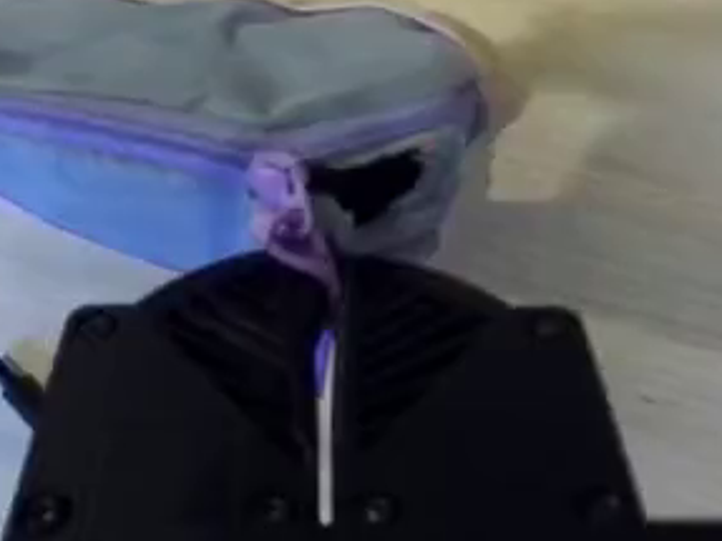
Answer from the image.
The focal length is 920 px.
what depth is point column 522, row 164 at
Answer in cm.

Roughly 29.8 cm.

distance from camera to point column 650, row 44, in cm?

Looks like 28.5 cm.

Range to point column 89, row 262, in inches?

It's 12.8 in away.

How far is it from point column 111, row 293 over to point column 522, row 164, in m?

Around 0.150 m.

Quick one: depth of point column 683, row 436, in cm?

The camera is 30.6 cm from point column 683, row 436.

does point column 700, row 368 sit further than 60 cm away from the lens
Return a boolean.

false

